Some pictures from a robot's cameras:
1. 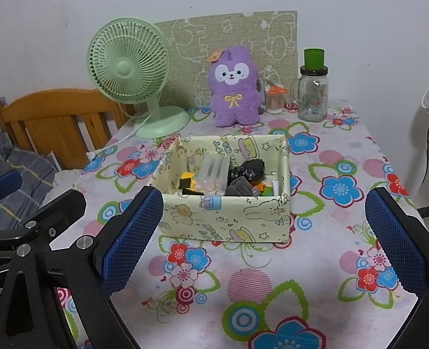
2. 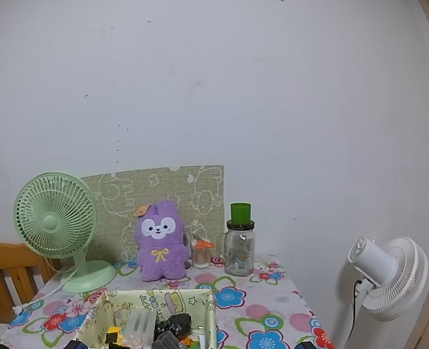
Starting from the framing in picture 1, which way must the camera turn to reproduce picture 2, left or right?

Right

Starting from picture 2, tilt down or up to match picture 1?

Down

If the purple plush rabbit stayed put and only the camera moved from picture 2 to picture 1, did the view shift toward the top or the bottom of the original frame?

The bottom

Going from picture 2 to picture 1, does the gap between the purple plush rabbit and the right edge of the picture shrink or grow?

Shrink

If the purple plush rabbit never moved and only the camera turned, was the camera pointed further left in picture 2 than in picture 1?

No

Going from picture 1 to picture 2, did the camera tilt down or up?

Up

